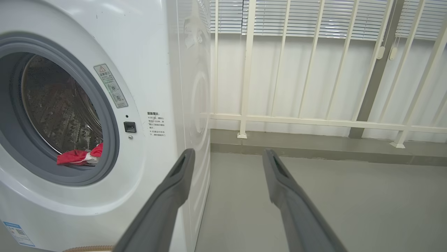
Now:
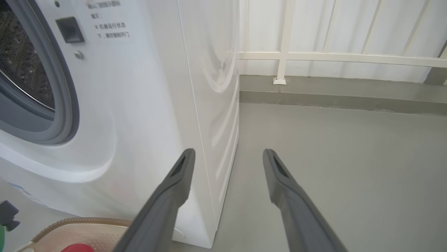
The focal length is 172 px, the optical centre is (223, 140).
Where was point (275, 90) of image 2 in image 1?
[238, 142]
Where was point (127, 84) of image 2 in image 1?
[157, 153]
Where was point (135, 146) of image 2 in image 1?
[151, 185]
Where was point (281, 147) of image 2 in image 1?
[244, 188]
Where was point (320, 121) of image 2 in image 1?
hidden
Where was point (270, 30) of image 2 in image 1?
[234, 99]
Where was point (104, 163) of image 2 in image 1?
[119, 198]
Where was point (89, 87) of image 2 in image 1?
[129, 152]
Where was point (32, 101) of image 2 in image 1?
[57, 154]
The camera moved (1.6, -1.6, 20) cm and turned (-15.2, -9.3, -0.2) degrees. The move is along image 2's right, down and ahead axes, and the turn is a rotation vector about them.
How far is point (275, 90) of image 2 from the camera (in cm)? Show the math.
Same point in image 1: (238, 142)
Lens distortion: small
Without the rotation = (238, 142) rotated by (15.2, 9.3, 0.2) degrees = (268, 95)
Parallax in x = 268 − 275 = -7 px, too small to triangulate
Depth by eye ≈ 101.7 cm
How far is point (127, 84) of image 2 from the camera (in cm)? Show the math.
Same point in image 1: (157, 153)
Lens distortion: small
Without the rotation = (157, 153) rotated by (15.2, 9.3, 0.2) degrees = (187, 107)
Parallax in x = 187 − 127 = 60 px
Pixels from centre = 187 − 223 = -36 px
Depth = (focal length × move right − pixels from centre × move ahead) / parallax = (172 × 1.6 − (-36) × 20) / 60 = (275.2 − (-720)) / 60 = 995.2 / 60 = 16.6 cm
